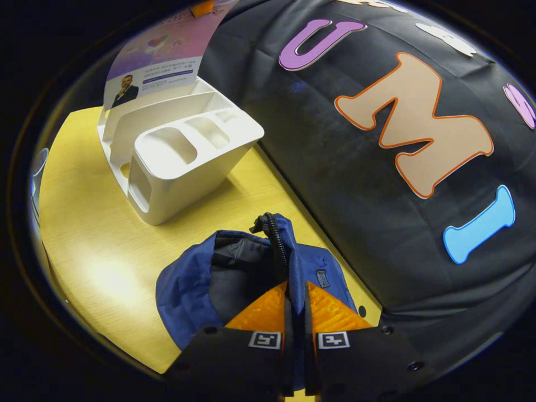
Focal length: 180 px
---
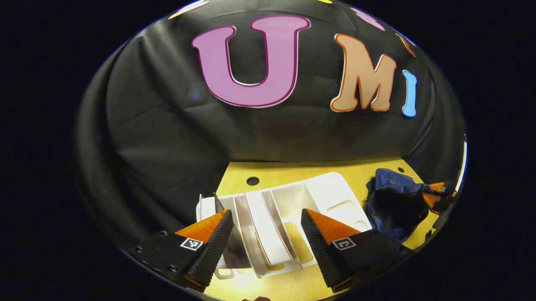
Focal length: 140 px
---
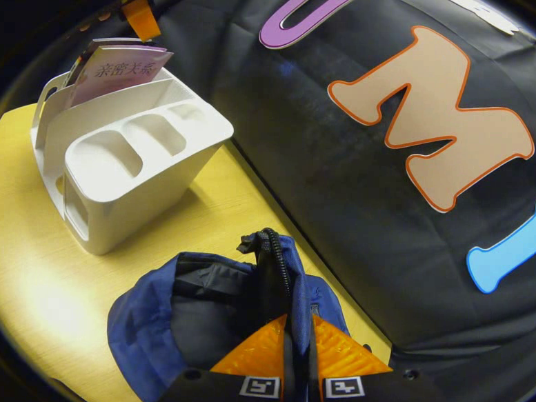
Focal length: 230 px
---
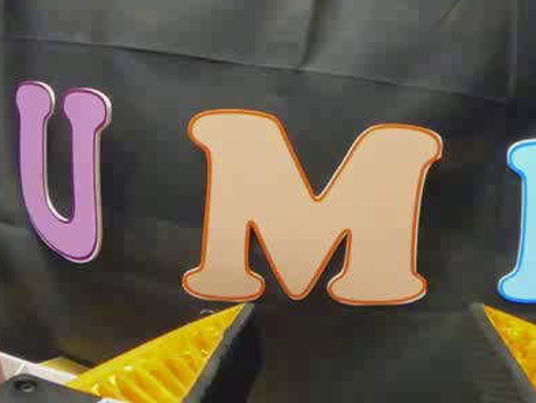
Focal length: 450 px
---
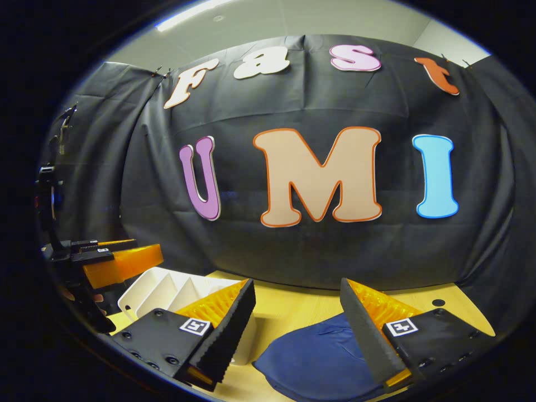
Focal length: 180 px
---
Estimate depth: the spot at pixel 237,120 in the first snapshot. 36.6 centimetres
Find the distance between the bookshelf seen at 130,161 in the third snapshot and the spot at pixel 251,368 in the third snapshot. 28.5 centimetres
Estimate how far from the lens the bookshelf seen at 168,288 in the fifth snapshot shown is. 43.0 centimetres
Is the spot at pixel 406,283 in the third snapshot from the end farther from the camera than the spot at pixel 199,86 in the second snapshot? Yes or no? Yes
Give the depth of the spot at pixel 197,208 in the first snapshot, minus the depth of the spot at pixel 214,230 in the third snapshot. -6.5 centimetres
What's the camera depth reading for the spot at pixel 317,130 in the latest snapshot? 47.3 centimetres
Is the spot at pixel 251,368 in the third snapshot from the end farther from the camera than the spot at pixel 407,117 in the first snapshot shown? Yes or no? No
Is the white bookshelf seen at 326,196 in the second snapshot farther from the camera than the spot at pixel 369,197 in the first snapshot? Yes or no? No
